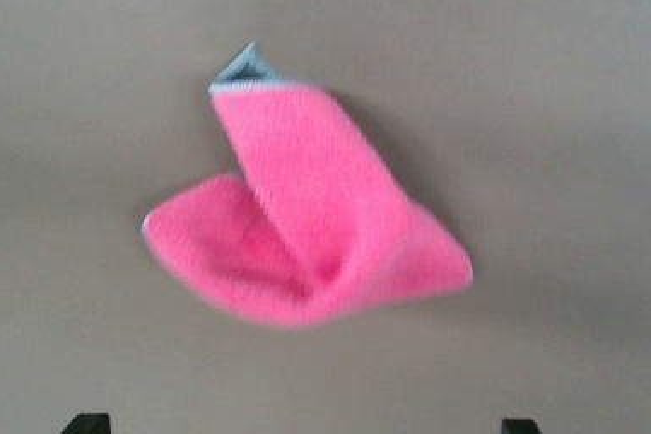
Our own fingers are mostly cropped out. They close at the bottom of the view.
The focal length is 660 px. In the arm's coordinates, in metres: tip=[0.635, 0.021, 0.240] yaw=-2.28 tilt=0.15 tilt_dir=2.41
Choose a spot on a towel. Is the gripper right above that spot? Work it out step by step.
Towel: pixel (308, 240)
Going straight down, the gripper lands at: (332, 207)
Offset right in the picture ≈ -0.014 m
Offset up in the picture ≈ -0.020 m
Picture right, in the arm's axes = (cos(yaw), sin(yaw)) = (cos(-2.28), sin(-2.28)) = (-0.651, -0.759)
Picture up, in the arm's axes = (-sin(yaw), cos(yaw)) = (0.759, -0.651)
Move = offset right × picture right + offset up × picture up = -0.014 × (-0.651, -0.759) + (-0.020) × (0.759, -0.651) = (-0.006, 0.024) m
Target = tip + move = (0.635, 0.021) + (-0.006, 0.024) = (0.629, 0.045) m
Length of the move = √((-0.006)² + 0.024²) = 0.025 m
Lined up (within 0.02 m)? 0.025 ≥ 0.02, so no
